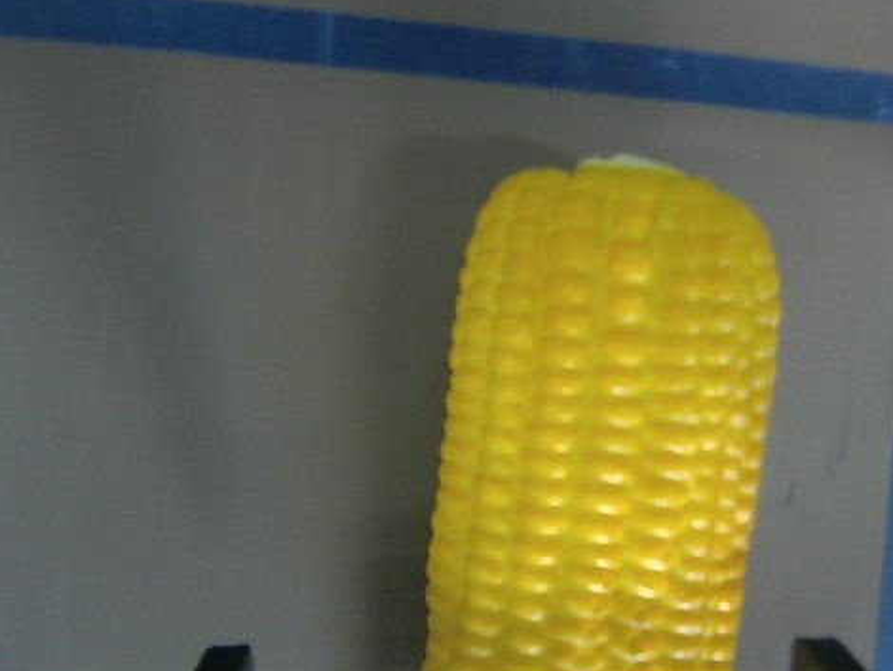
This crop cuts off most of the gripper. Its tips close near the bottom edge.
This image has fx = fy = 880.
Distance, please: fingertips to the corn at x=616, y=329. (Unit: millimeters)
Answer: 73 mm
